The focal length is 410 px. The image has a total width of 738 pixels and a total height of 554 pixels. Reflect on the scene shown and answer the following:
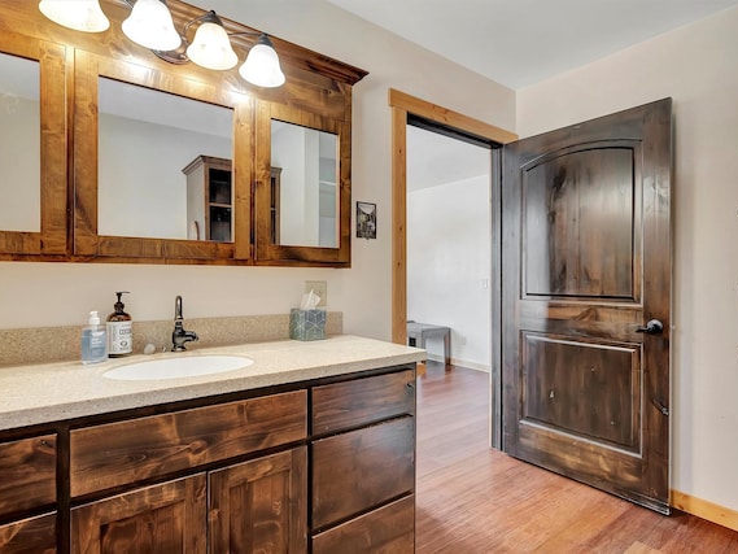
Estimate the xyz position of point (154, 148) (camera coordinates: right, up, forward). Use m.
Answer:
(-0.76, 0.46, 1.43)

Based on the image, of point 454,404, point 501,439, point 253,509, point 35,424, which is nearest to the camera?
point 35,424

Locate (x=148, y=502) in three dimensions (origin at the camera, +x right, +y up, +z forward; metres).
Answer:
(-0.53, -0.54, 0.97)

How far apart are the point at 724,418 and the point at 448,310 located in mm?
3597

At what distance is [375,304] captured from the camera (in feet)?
6.65

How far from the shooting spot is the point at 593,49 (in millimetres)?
2271

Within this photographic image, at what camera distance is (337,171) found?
1.83 m

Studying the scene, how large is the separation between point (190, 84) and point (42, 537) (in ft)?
4.58

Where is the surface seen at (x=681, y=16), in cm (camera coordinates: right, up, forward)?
(151, 126, 199)

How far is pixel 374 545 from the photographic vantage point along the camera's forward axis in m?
1.38

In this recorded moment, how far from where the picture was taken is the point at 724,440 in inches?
76.6

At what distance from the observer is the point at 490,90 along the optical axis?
102 inches

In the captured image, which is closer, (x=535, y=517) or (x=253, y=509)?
(x=253, y=509)

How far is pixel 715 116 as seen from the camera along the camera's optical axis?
77.6 inches

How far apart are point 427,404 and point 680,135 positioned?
270cm

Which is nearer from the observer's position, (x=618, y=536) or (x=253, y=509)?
(x=253, y=509)

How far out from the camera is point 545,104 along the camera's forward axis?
2.63 metres

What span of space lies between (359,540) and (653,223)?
1.96 metres

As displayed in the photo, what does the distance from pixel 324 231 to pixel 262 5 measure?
96cm

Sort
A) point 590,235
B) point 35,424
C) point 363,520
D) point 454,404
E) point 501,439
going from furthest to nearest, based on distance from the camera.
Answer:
1. point 454,404
2. point 501,439
3. point 590,235
4. point 363,520
5. point 35,424

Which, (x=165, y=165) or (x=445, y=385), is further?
(x=445, y=385)

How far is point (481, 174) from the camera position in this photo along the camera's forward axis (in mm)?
4979

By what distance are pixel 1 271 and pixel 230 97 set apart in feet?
3.12
